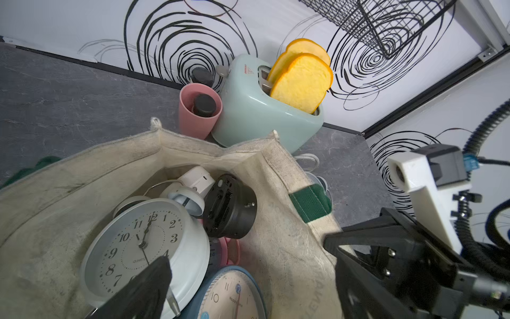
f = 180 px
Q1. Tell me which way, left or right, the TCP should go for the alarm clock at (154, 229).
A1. Left.

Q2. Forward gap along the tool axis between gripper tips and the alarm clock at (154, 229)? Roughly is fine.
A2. 3 inches.

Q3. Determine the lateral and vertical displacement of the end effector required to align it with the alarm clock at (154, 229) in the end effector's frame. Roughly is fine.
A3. Left by 4 inches and down by 3 inches.

